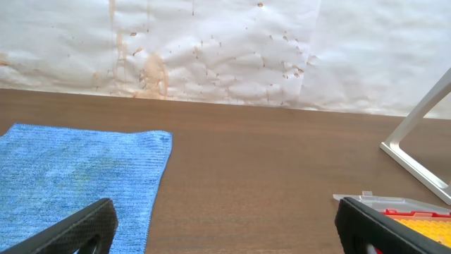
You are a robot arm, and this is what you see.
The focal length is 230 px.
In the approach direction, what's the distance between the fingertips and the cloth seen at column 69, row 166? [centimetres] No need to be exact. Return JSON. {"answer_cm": 20}
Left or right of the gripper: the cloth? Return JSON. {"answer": "left"}
